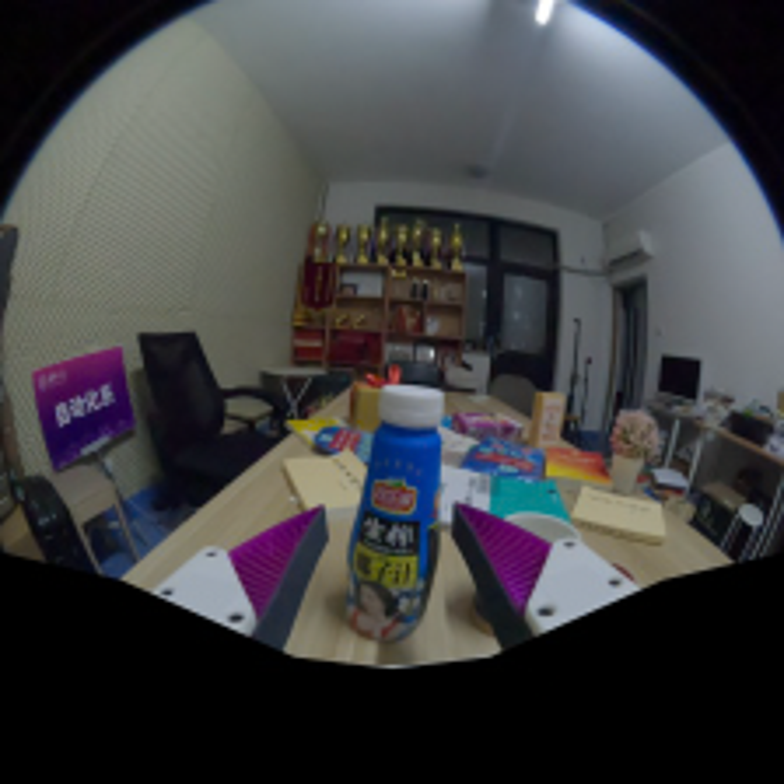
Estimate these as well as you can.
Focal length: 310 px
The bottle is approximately 0.05 meters in width.
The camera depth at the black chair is 1.26 meters.
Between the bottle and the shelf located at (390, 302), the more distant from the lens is the shelf.
